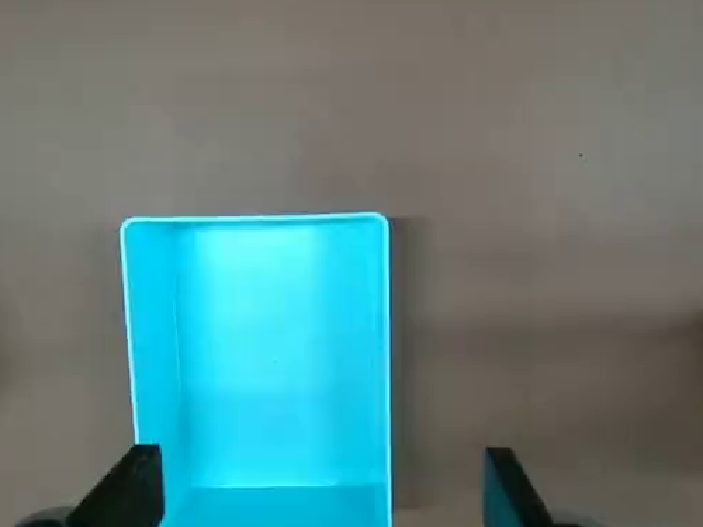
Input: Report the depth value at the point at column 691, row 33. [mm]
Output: 566 millimeters
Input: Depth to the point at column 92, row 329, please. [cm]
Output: 60.4 centimeters
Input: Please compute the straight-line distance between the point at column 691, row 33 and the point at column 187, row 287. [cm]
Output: 59.5 centimeters
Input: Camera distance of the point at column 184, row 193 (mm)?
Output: 588 millimeters
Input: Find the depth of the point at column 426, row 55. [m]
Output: 0.572 meters
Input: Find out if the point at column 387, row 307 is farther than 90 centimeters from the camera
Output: no
